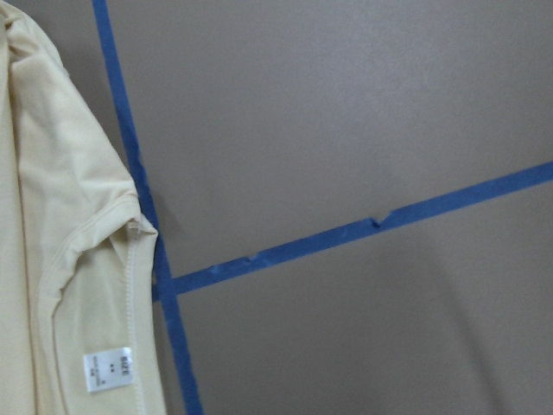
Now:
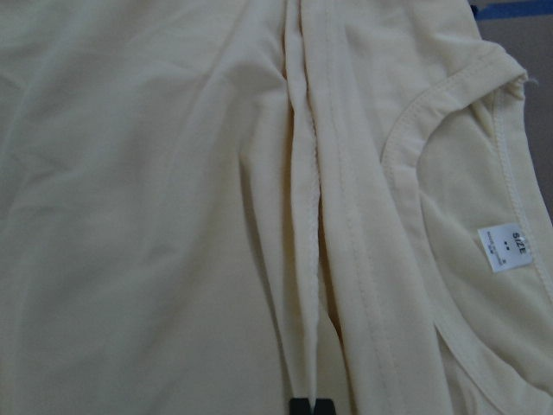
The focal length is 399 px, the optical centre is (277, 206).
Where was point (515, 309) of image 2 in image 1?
out of view
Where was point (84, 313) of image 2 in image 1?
out of view
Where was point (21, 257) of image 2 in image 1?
out of view
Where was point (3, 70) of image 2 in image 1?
out of view
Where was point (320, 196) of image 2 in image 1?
out of view
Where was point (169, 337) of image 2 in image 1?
out of view
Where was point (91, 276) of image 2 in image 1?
out of view
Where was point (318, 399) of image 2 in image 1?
out of view
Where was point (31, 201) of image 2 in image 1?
out of view
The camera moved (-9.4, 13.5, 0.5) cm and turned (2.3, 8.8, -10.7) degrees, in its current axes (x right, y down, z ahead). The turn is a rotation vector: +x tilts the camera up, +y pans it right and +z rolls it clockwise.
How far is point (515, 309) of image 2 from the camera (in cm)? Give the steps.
Match in image 1: out of view, so can't triangulate
Depth ≈ 18.2 cm
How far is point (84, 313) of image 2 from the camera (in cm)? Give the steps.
Match in image 1: out of view, so can't triangulate
Depth ≈ 17.1 cm
